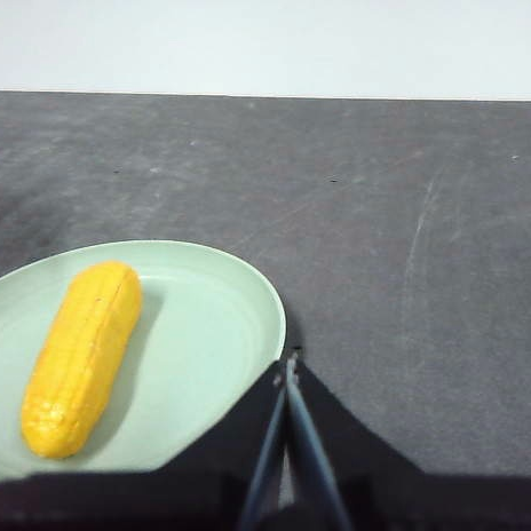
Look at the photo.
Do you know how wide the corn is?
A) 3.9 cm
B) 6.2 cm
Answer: A
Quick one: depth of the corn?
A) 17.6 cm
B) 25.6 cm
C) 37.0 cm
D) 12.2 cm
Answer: B
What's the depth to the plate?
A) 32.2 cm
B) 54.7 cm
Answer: A
